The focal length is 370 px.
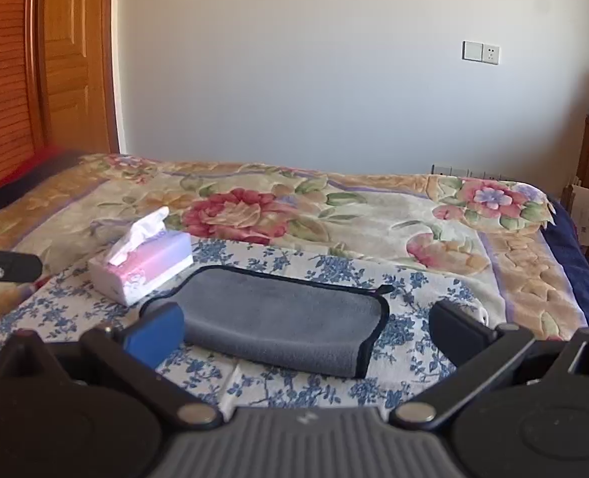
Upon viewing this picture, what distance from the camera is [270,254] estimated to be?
2.031 ft

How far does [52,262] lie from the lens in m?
0.61

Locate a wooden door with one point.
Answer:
[5,39]

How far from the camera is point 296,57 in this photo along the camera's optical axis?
1.53 meters

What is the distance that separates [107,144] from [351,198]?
1583 millimetres

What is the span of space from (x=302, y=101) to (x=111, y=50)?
1122mm

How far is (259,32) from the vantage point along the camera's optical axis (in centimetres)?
150.7

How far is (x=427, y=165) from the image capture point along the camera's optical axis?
62.73 inches

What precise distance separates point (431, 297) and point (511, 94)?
1.32 m

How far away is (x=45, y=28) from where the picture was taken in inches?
47.77

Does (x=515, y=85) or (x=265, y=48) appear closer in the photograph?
(x=515, y=85)

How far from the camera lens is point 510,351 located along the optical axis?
7.3 cm

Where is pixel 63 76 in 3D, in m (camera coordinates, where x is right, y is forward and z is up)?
(-1.131, 1.415, 0.765)

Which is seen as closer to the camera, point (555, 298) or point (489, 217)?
point (555, 298)

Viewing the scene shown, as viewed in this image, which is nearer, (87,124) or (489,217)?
(489,217)

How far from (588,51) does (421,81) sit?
848 millimetres

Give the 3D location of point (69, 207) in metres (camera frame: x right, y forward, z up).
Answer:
(-0.544, 0.779, 0.069)

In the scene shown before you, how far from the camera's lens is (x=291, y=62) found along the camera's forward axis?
1.54 meters
